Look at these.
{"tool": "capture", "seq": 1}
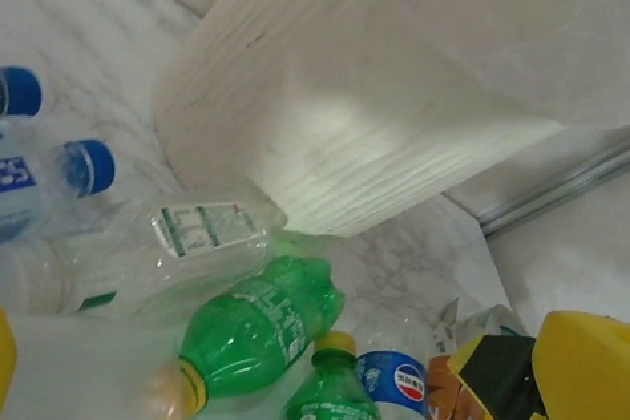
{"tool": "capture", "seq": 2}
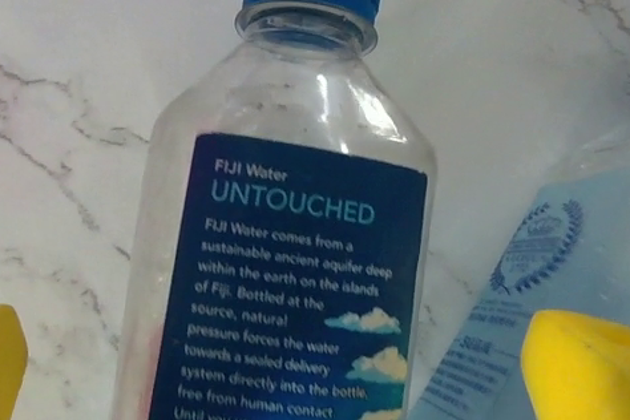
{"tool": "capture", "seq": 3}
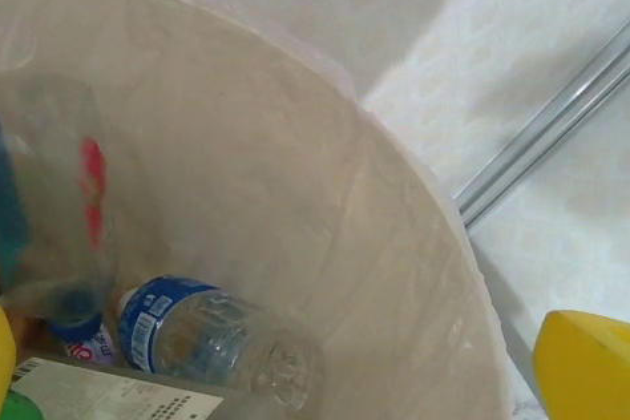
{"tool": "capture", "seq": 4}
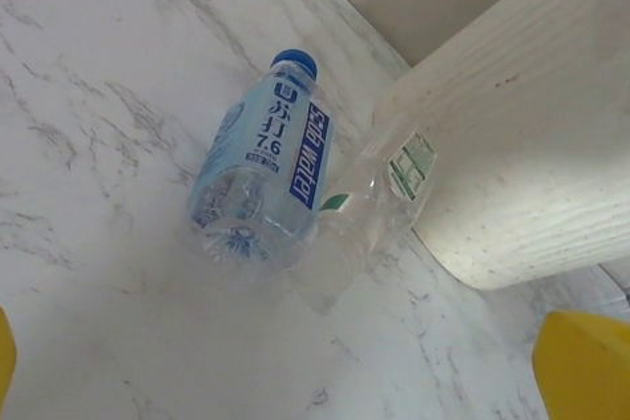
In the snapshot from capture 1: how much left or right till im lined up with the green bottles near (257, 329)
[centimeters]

Left: 1.0 centimeters

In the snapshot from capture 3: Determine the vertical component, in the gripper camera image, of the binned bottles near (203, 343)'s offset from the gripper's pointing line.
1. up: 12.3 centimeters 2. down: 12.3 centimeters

2

